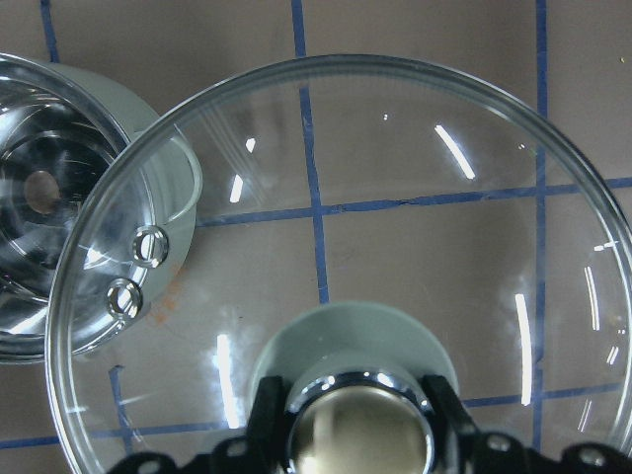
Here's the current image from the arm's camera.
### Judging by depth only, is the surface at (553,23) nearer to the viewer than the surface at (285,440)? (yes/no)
No

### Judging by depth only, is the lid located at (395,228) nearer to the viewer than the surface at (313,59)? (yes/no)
No

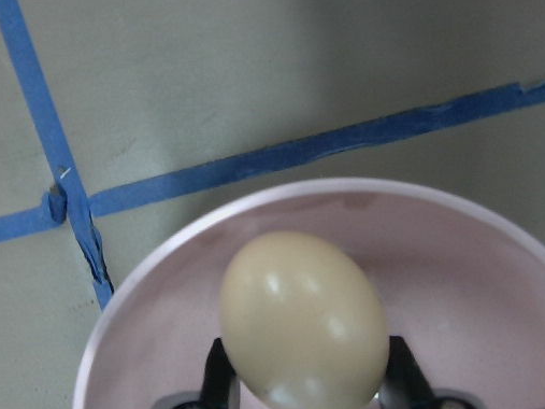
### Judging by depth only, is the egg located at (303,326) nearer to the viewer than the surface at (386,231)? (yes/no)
Yes

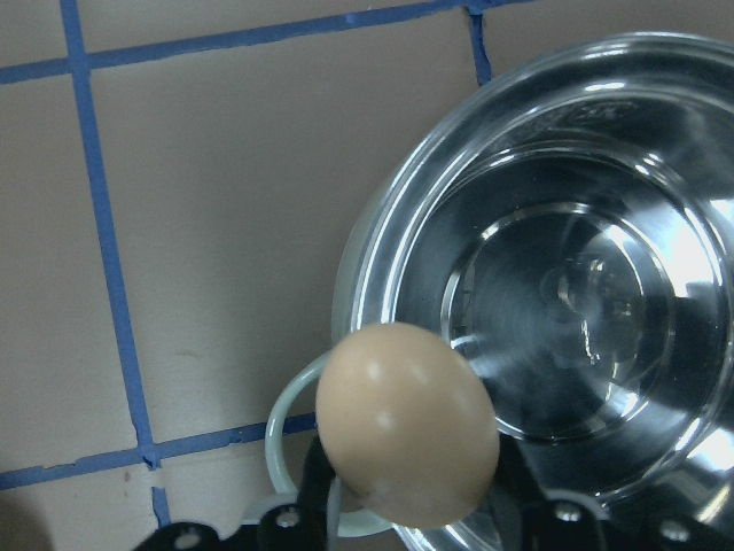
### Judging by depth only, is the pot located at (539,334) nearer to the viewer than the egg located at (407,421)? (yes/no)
No

